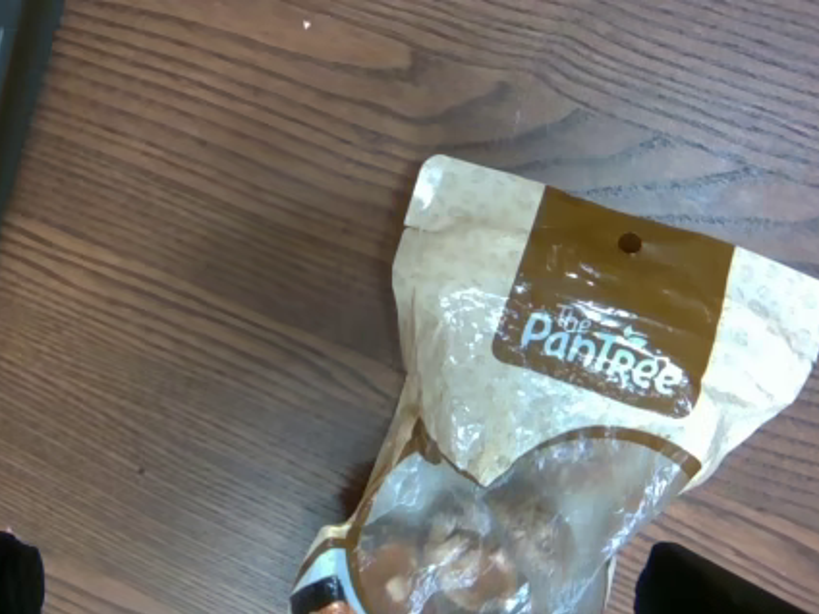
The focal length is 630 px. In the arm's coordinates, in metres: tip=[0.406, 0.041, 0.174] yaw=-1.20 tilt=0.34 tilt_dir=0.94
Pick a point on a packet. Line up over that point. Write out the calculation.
Packet: at (611, 338)
Where the gripper would land: (404, 365)
Offset right in the picture ≈ 0.072 m
Offset up in the picture ≈ 0.018 m
Picture right, in the arm's axes = (cos(yaw), sin(yaw)) = (cos(-1.20), sin(-1.20)) = (0.362, -0.932)
Picture up, in the arm's axes = (-sin(yaw), cos(yaw)) = (0.932, 0.362)
Move = offset right · picture right + offset up · picture up = 0.072 · (0.362, -0.932) + 0.018 · (0.932, 0.362) = (0.043, -0.061) m
Goal = tip + move = (0.406, 0.041) + (0.043, -0.061) = (0.449, -0.020) m
Distance to move = √(0.043² + (-0.061)²) = 0.075 m
Lined up before moving (within 0.02 m)? 0.075 ≥ 0.02, so no
